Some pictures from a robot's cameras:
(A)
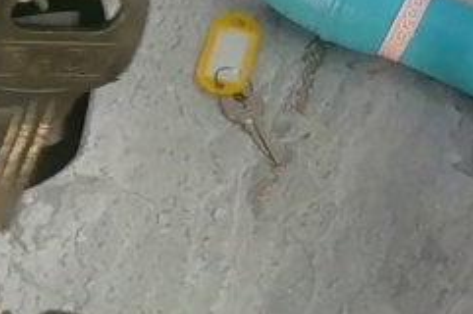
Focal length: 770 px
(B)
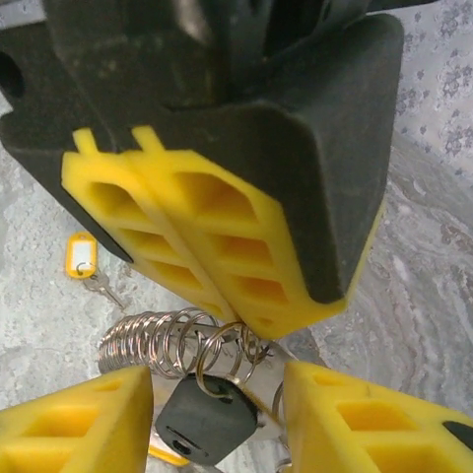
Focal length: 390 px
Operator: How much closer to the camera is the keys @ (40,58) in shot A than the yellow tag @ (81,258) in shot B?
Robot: 0.200 m.
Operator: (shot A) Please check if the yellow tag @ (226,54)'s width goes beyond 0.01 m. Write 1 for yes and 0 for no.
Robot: 1
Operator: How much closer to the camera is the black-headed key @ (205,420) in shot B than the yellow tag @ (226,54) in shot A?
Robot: 0.228 m.
